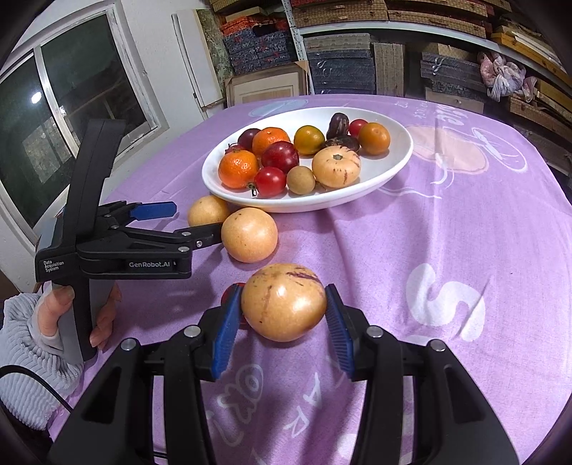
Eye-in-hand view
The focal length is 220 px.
Q: Please report the distance between the lens and the streaked yellow fruit at (x=284, y=302).
A: 9.7 cm
Q: So which is further, the surface at (x=420, y=334) or the surface at (x=248, y=89)?
A: The surface at (x=248, y=89)
Q: Depth check: is the surface at (x=309, y=403) in front of the surface at (x=354, y=373) from the camera's point of view?
A: No
Q: Is the surface at (x=215, y=346) more in the foreground than the surface at (x=156, y=99)?
A: Yes
Q: Estimate how far from the lens the surface at (x=229, y=318) is.
A: 8.8 cm
Q: what is distance between the surface at (x=248, y=89) and the streaked yellow fruit at (x=284, y=302)
A: 155.9 cm
